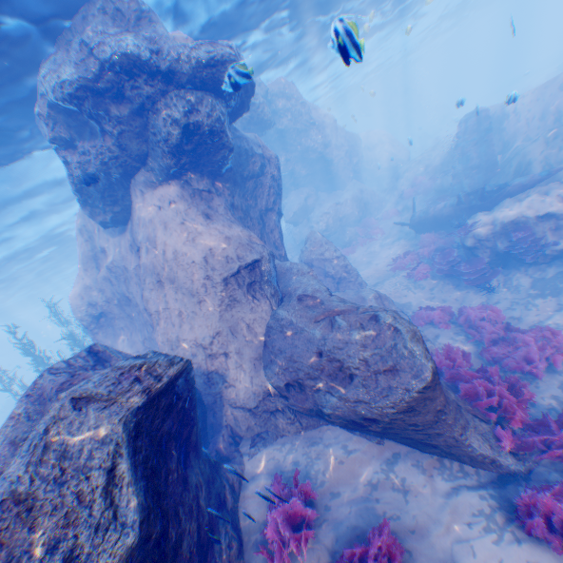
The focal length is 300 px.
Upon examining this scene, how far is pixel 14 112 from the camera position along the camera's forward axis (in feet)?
33.1

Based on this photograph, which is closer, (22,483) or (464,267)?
(22,483)

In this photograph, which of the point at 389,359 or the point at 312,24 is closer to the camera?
the point at 389,359

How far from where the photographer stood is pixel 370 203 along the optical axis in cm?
2542

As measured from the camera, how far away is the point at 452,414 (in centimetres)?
580

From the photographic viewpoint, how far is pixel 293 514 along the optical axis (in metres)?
5.13

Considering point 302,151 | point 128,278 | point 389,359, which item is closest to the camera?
point 389,359

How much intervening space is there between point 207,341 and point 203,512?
3.93 m

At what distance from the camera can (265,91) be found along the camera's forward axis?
779 inches

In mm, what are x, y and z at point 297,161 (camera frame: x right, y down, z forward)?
(1250, -9519, 24221)

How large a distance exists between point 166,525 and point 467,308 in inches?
423

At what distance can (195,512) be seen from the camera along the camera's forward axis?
457 cm

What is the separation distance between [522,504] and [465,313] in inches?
289

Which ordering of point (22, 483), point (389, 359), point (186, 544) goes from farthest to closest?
point (389, 359)
point (186, 544)
point (22, 483)

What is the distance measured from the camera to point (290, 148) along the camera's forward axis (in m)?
23.5

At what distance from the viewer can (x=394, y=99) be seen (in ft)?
175

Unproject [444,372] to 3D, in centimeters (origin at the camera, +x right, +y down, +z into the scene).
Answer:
(410, 229, 758)

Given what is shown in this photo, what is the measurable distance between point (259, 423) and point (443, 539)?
450 cm

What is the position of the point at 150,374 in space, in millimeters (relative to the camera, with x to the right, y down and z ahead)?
(-1875, 1333, 4375)

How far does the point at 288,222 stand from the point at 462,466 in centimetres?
2055

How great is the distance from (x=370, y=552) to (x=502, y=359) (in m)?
6.17

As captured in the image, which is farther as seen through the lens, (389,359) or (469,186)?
(469,186)

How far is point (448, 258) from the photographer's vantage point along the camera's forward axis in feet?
44.7
